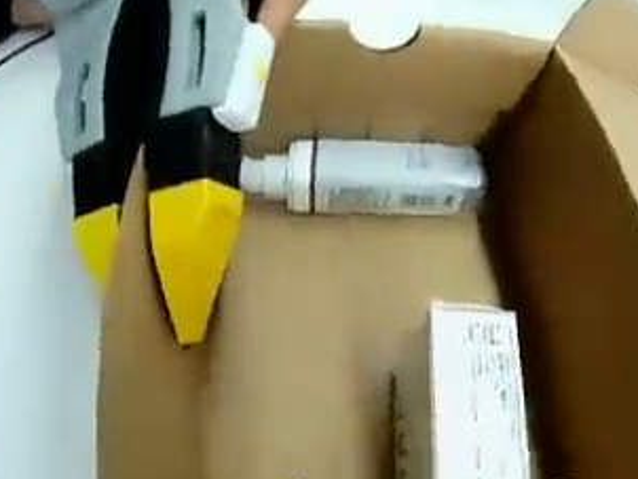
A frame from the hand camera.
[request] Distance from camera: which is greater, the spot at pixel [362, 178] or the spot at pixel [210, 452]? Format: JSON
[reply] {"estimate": "spot at pixel [362, 178]"}
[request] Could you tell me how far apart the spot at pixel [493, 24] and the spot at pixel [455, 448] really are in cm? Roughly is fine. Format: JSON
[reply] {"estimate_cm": 35}
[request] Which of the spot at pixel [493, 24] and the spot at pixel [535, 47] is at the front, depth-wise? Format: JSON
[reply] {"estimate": "spot at pixel [535, 47]"}
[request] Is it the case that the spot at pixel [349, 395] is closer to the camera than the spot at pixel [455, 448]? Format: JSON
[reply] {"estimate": false}
